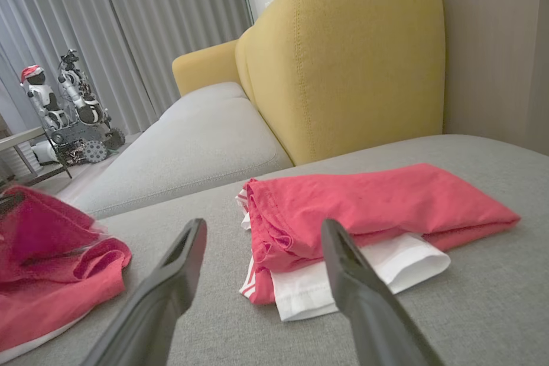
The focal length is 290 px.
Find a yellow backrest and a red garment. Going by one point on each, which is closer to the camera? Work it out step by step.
Yellow backrest: pixel (342, 48), depth: about 51.7 cm
Red garment: pixel (415, 199), depth: about 25.7 cm
Depths: 25.7 < 51.7
Closer: red garment
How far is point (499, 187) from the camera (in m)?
0.299
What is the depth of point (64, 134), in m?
2.791
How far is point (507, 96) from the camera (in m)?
0.467
